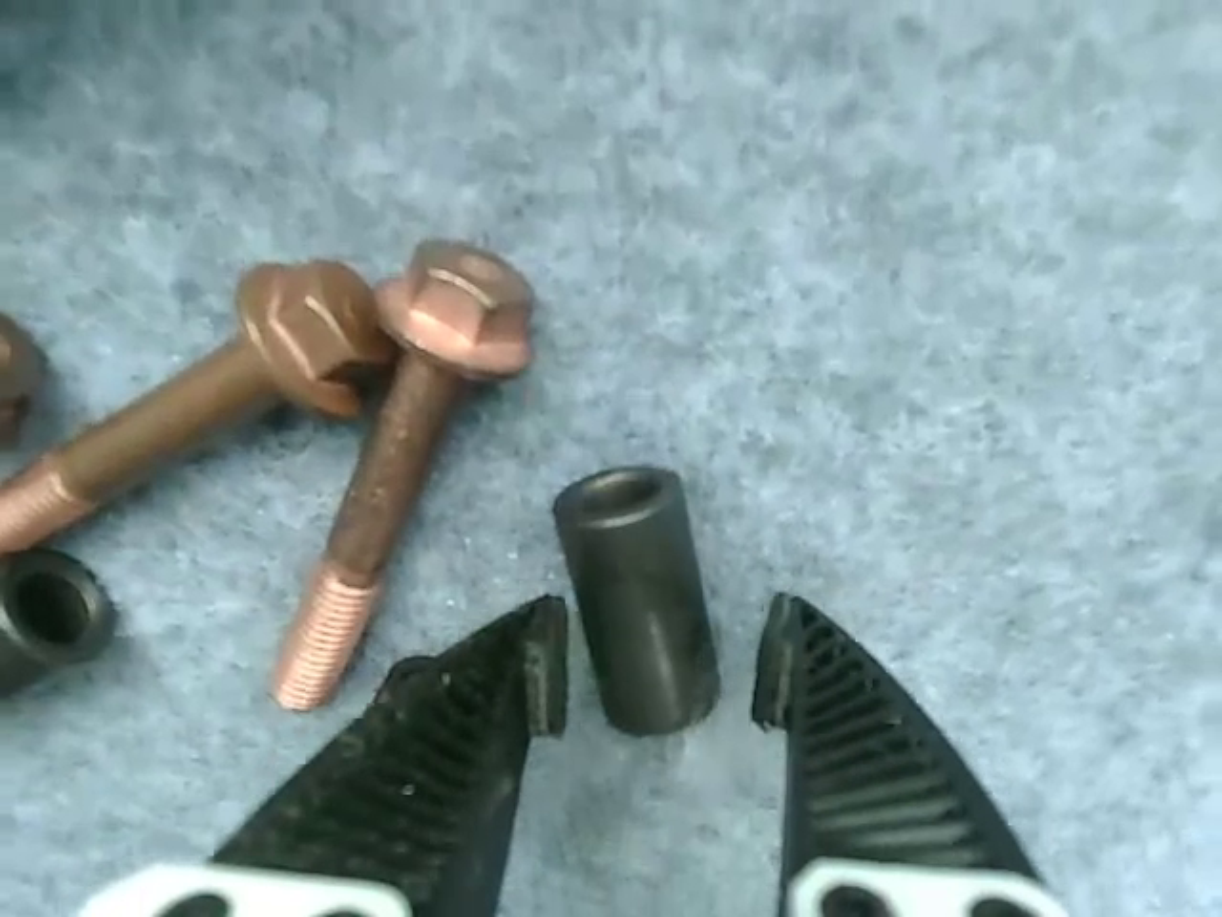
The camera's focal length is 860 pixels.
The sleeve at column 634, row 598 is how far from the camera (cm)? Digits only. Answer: 11
